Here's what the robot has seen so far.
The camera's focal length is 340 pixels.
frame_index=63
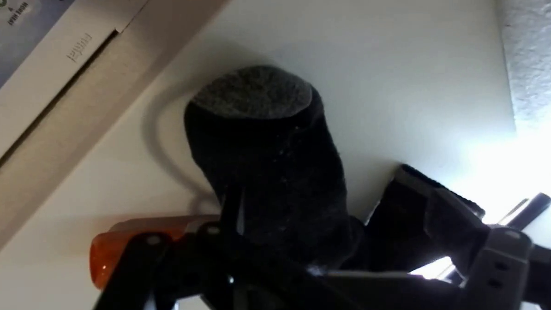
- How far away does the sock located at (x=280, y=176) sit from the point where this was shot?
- Estimated at 7.3 in.
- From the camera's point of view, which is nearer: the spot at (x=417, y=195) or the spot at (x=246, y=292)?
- The spot at (x=246, y=292).
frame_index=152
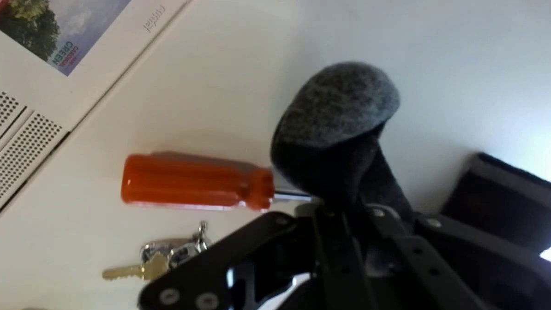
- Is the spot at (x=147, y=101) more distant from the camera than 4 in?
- Yes
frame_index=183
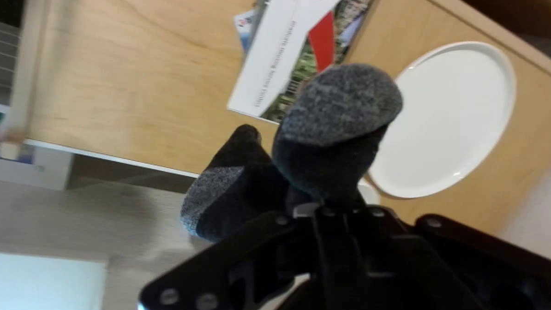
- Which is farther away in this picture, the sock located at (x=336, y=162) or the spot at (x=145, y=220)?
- The spot at (x=145, y=220) is the more distant one.
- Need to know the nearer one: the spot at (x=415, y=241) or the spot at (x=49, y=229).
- The spot at (x=415, y=241) is nearer the lens.
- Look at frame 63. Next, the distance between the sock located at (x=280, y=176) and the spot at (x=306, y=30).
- 3.2 in or so.
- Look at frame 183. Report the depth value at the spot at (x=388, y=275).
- Looks like 3.8 in.
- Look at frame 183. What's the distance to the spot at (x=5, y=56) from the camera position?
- Looks like 24.0 in.
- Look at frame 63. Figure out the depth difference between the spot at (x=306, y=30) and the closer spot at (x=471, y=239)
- 2.3 in, approximately.
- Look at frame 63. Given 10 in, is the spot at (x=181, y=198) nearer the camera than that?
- Yes
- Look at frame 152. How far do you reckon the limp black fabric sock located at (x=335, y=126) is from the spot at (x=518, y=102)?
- roughly 8.2 in
